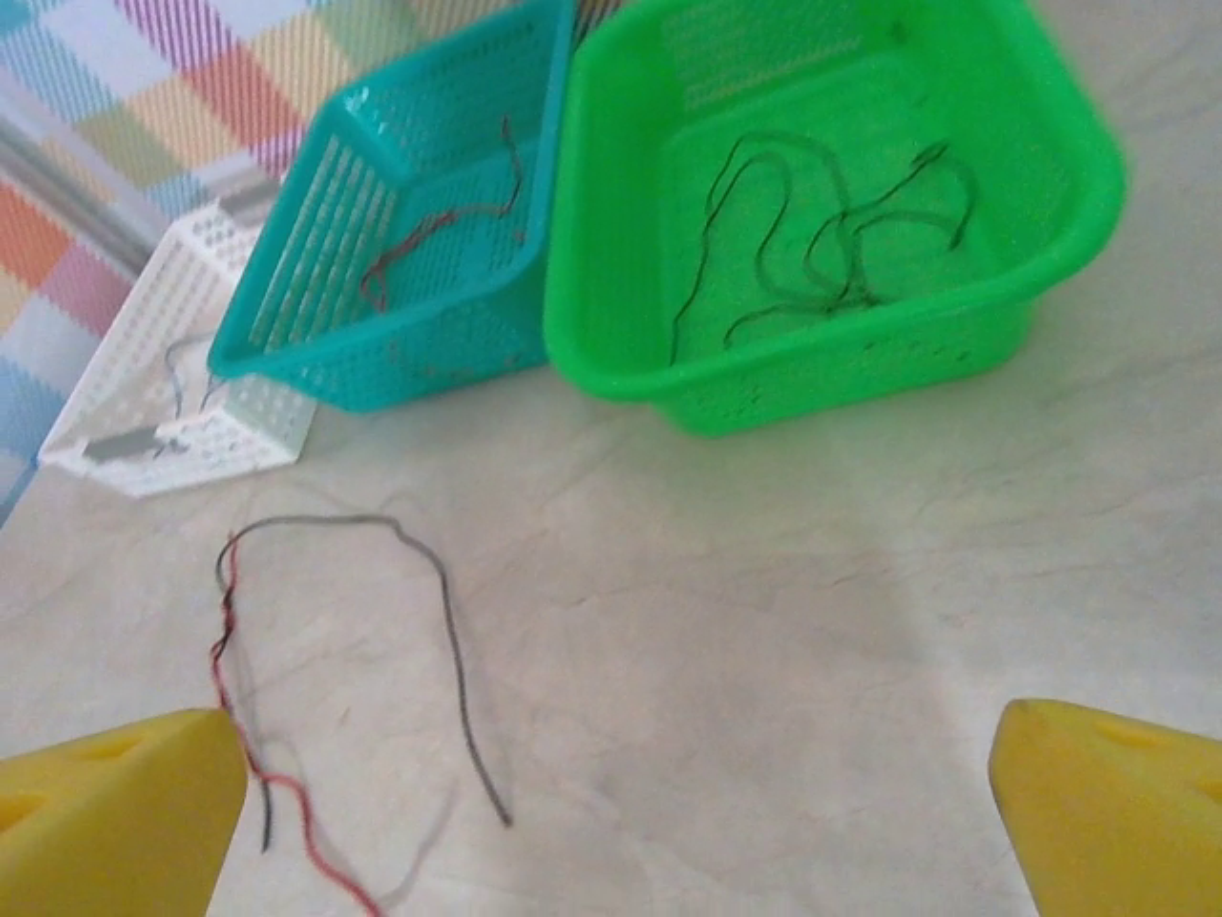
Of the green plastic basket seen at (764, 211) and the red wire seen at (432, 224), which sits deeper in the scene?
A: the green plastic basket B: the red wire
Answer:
B: the red wire
